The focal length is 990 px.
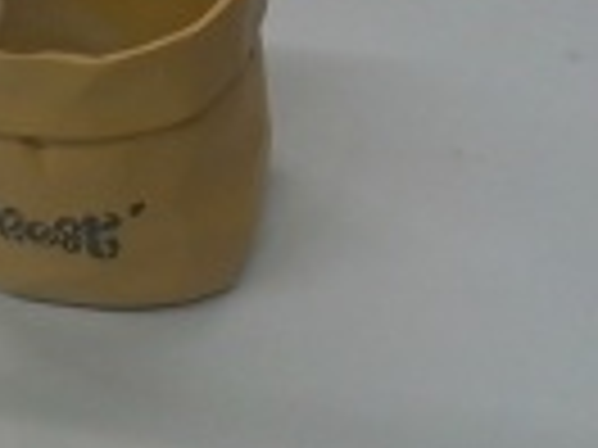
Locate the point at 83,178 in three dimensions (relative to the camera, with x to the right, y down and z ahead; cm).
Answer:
(-4.2, -0.9, 19.2)

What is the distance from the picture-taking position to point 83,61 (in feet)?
0.565

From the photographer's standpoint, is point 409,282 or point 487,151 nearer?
point 409,282

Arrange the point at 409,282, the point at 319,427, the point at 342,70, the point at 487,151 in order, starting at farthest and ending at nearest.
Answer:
the point at 342,70, the point at 487,151, the point at 409,282, the point at 319,427

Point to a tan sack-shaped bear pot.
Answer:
(83, 88)

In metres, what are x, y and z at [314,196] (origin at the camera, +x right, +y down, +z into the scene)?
(0.004, -0.007, 0.250)

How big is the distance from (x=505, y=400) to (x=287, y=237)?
2.59 inches

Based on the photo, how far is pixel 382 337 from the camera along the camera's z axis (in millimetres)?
222

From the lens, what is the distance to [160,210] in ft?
0.659

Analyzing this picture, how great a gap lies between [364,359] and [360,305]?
0.015 meters

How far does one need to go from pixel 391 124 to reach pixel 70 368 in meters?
0.107

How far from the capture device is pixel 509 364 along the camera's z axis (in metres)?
0.216

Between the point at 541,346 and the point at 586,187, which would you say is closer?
the point at 541,346

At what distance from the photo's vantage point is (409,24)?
0.292m

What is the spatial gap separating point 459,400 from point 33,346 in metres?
0.096

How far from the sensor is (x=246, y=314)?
22.7cm

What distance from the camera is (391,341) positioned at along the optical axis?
0.221 meters

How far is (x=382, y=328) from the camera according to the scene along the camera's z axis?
0.731 feet
